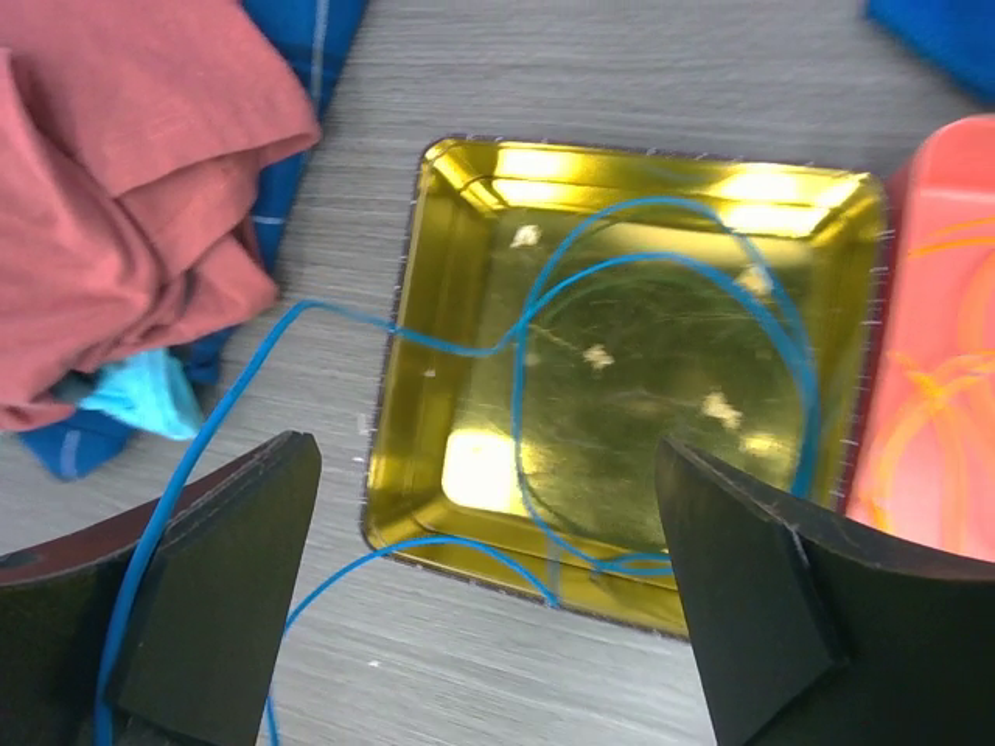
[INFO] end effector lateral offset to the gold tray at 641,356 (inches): right: 2.6
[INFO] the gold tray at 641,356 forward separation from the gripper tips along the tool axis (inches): 3.7
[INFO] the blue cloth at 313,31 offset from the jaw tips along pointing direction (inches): 8.9
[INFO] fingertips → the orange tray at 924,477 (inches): 7.7
